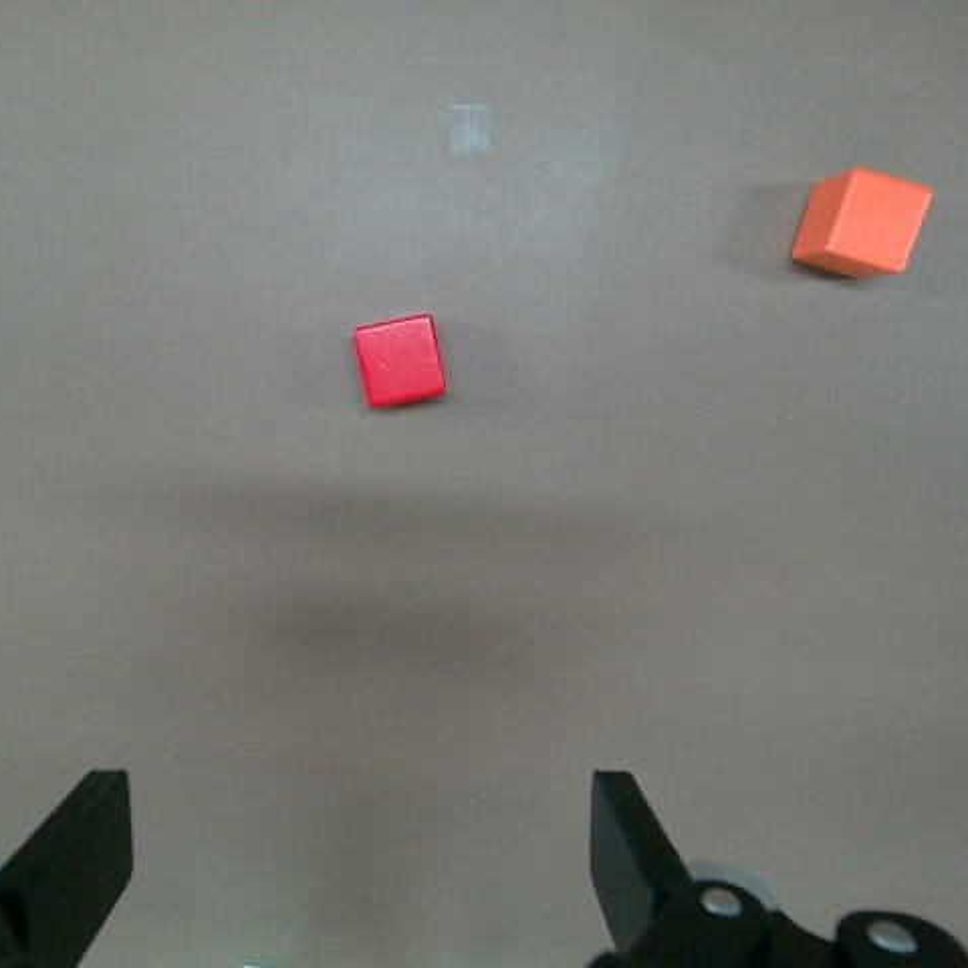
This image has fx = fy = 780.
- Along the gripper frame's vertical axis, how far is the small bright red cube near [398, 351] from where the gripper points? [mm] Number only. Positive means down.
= -120
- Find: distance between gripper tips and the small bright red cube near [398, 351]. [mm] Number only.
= 344
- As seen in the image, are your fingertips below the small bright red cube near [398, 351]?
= yes
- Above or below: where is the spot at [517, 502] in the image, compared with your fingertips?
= above
